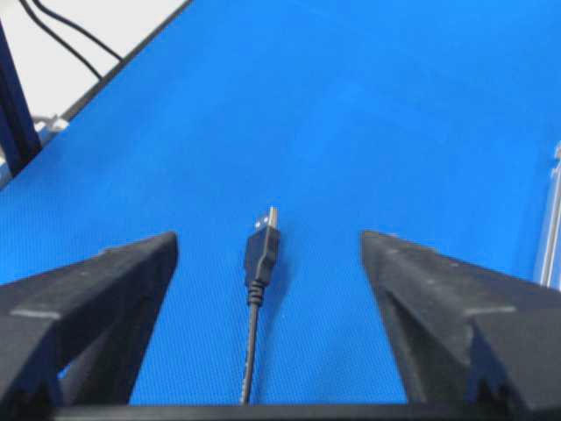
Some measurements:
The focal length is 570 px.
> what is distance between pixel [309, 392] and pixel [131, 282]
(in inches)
Around 4.9 inches
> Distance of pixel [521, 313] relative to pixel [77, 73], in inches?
Around 11.3 inches
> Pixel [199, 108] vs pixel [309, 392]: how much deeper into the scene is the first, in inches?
Around 3.2 inches
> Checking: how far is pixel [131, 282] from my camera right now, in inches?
Around 4.7 inches
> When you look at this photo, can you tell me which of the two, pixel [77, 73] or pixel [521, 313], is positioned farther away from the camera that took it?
Pixel [77, 73]
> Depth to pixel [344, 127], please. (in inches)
Around 12.2 inches
